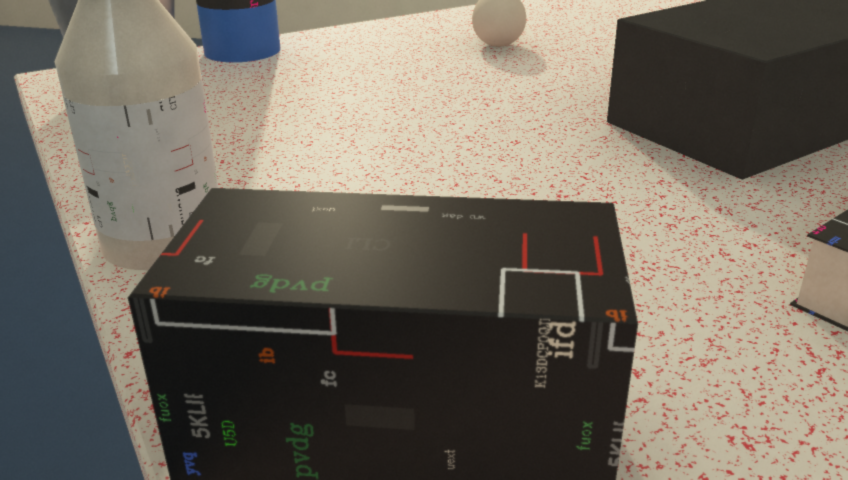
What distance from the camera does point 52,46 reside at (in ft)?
11.230

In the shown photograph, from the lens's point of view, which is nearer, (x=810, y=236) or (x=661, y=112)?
(x=810, y=236)

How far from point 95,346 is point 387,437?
1.525 meters

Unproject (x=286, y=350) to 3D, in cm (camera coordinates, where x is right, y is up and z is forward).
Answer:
(-3.6, -2.9, 21.1)

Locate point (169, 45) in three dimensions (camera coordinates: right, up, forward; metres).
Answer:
(-0.102, 0.078, 0.326)

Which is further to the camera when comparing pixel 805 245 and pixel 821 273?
pixel 805 245

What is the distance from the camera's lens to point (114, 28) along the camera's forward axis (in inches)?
12.40

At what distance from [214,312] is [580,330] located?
9.2 cm

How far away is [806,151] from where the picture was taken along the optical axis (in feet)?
1.482

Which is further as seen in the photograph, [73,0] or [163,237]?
[73,0]

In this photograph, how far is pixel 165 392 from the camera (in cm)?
22.3

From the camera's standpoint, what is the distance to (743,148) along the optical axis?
422mm

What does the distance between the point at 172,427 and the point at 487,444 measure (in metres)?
0.089

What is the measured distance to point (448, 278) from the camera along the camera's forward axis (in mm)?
212

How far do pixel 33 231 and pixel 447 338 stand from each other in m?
2.056

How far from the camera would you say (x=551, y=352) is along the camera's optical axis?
202mm

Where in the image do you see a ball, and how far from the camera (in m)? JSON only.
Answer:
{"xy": [499, 21], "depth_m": 0.618}

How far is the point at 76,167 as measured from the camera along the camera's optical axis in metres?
0.455
